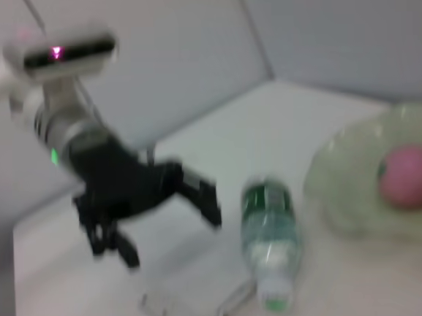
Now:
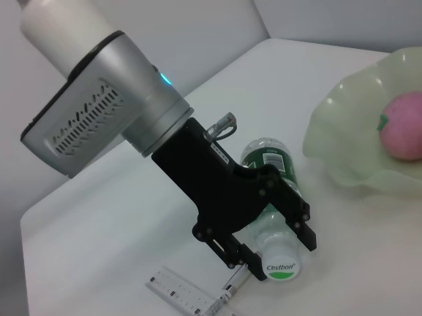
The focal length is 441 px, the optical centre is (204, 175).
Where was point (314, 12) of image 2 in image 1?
[321, 61]
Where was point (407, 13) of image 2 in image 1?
[410, 72]
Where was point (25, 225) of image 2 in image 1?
[18, 234]
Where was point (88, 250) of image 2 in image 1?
[82, 264]
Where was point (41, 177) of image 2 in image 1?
[40, 188]
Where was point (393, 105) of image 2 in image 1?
[392, 155]
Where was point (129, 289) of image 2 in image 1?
[121, 306]
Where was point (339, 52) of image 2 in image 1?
[342, 101]
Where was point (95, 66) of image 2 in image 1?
moved
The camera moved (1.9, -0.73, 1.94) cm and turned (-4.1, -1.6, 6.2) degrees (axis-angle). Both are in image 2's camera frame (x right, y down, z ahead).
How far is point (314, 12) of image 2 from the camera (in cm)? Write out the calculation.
In image 1: (321, 61)
Lens distortion: small
Corrected for the turn = (321, 61) rotated by (4.1, 1.6, -6.2) degrees = (322, 13)
Disparity in x = 322 − 314 = 8 px, too small to triangulate
Depth by eye ≈ 71.7 cm
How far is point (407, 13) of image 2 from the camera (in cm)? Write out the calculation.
In image 1: (410, 72)
Lens distortion: small
Corrected for the turn = (410, 72) rotated by (4.1, 1.6, -6.2) degrees = (415, 13)
Disparity in x = 415 − 407 = 8 px, too small to triangulate
Depth by eye ≈ 56.6 cm
